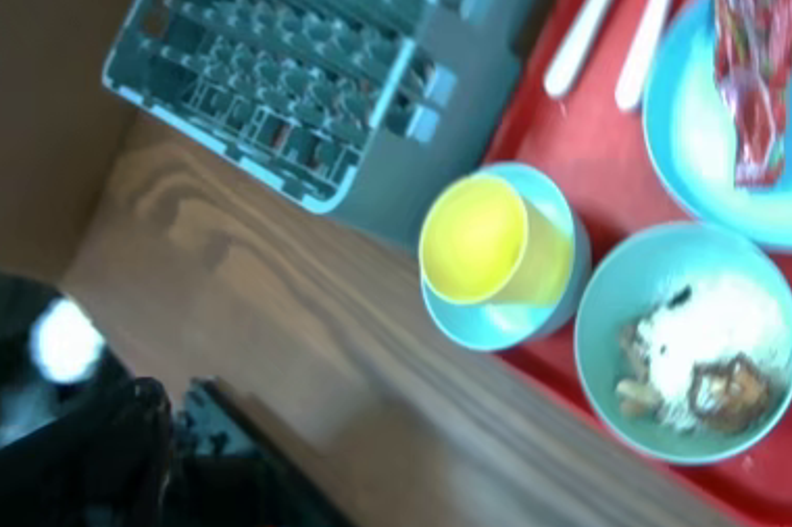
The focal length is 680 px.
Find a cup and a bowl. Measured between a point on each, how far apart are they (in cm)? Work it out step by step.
Cup: at (495, 251), depth ≈ 40.6 cm
Bowl: at (676, 257), depth ≈ 38.4 cm
Difference across the image ≈ 10.3 cm
Depth difference = 40.6 - 38.4 = 2.2 cm
Straight-line distance = √(difference across the image² + depth difference²) = √(10.3² + 2.2²) = 10.5 cm
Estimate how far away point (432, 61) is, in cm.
47.7
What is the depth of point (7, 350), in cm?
196.5
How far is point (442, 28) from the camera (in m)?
0.471
